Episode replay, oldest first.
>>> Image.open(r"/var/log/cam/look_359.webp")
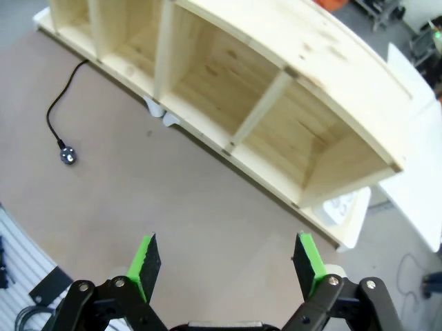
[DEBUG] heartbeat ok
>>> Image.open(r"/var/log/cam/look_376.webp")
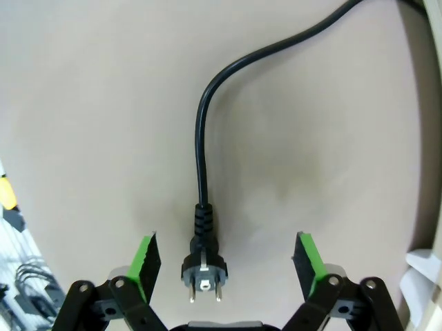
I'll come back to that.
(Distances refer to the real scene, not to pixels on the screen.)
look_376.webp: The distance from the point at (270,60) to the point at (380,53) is 4 inches.
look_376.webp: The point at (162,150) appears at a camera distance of 7 inches.
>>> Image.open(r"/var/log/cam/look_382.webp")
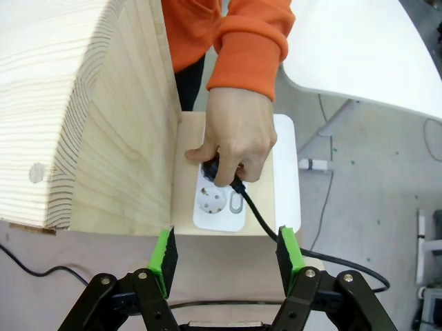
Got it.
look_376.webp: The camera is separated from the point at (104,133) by 7 inches.
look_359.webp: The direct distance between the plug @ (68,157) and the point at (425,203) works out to 50 inches.
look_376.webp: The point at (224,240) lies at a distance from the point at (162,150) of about 4 inches.
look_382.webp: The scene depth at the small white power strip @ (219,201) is 13 inches.
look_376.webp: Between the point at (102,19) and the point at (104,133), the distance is 4 inches.
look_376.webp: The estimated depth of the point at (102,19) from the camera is 6 inches.
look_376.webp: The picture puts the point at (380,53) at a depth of 6 inches.
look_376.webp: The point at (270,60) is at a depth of 6 inches.
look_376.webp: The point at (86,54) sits 6 inches from the camera.
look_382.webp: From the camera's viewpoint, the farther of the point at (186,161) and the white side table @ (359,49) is the white side table @ (359,49).
